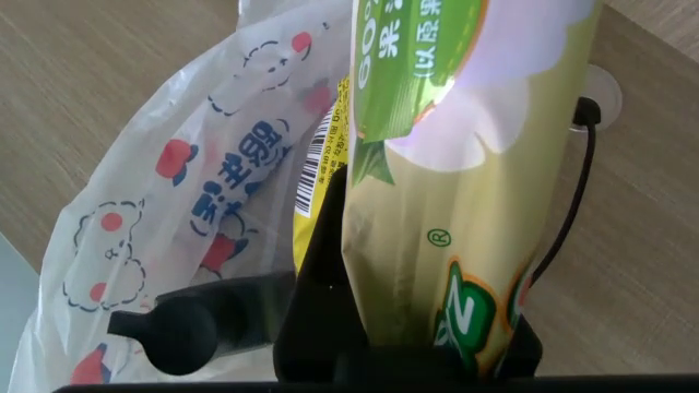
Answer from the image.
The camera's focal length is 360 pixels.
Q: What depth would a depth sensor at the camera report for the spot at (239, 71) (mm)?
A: 226
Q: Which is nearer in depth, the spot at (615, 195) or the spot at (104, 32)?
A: spot at (615, 195)
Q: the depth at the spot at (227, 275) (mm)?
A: 274
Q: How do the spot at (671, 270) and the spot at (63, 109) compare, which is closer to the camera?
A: spot at (671, 270)
